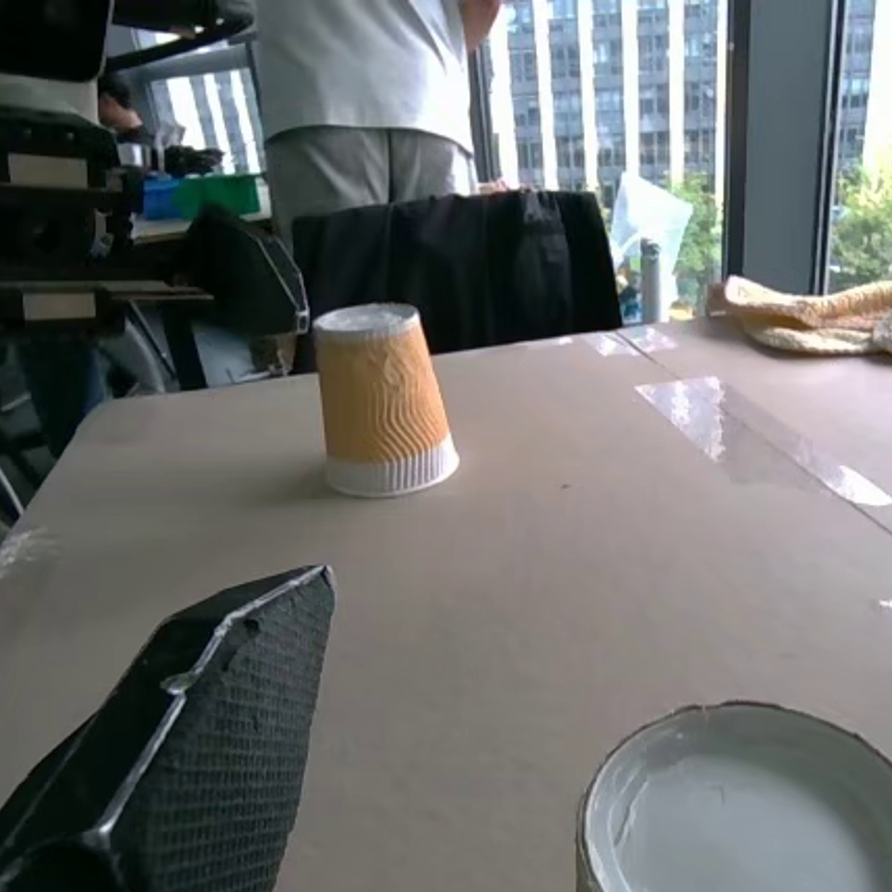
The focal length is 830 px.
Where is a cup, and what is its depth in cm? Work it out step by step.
Pixel: (385, 421)
Opposite edges: (378, 304), (395, 494)
Apparent size = √((395 - 378)² + (494 - 304)²) = 191 px
Actual size ≈ 9.6 cm
Distance from the camera = focal length × actual size / apparent size = 830 × 9.6 / 191 = 41.7 cm
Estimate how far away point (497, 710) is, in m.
0.26
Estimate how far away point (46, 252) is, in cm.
22.7
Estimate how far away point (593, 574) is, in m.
0.33
